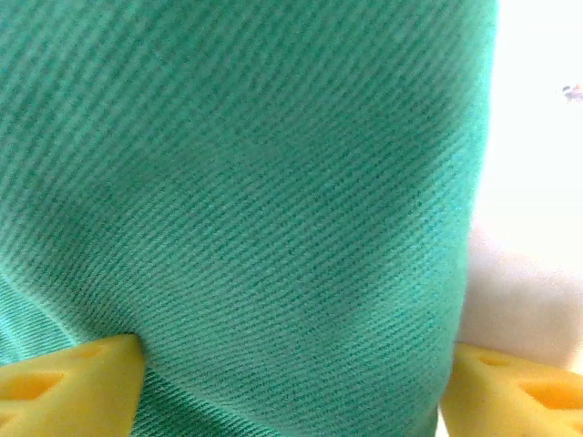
<question>What depth would a depth sensor at the camera report for the point at x=505, y=242 (cm)? Just the number.</question>
<answer>7.1</answer>
<question>What's the depth to the point at x=146, y=386 (cm)? Just the number.</question>
<answer>9.3</answer>
<question>Give me the range from the camera to the point at x=371, y=200. Give it in cm. Just the number.</question>
<answer>6.0</answer>
<question>How far is the point at x=566, y=208 from where the picture was taken (cm)? Just the number.</question>
<answer>6.4</answer>
<question>Tell me how far it is between the point at x=566, y=208 and the point at x=222, y=271. Give it in cm. Just the number.</question>
<answer>6.4</answer>
